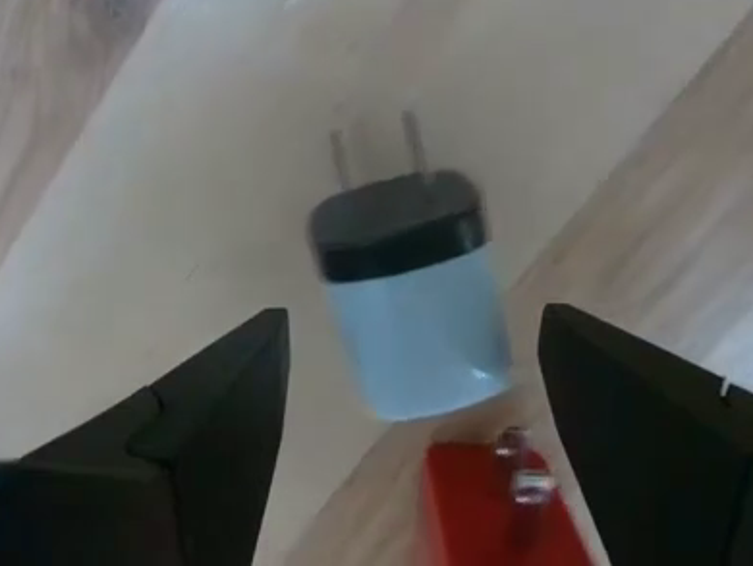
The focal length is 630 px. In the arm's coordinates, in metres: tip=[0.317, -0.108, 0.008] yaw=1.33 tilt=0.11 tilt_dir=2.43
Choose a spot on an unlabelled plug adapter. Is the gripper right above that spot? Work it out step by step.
Unlabelled plug adapter: at (396, 228)
Going straight down, the gripper lands at: (423, 333)
Offset right in the picture ~ -0.006 m
Offset up in the picture ~ 0.021 m
Picture right, in the arm's axes = (cos(yaw), sin(yaw)) = (cos(1.33), sin(1.33)) = (0.238, 0.971)
Picture up, in the arm's axes = (-sin(yaw), cos(yaw)) = (-0.971, 0.238)
Move = offset right * picture right + offset up * picture up = -0.006 * (0.238, 0.971) + 0.021 * (-0.971, 0.238) = (-0.022, -0.001) m
Target = tip + move = (0.317, -0.108) + (-0.022, -0.001) = (0.295, -0.109) m
Distance to move = sqrt((-0.022)**2 + (-0.001)**2) = 0.022 m
Lined up (within 0.02 m)? 0.022 >= 0.02, so no
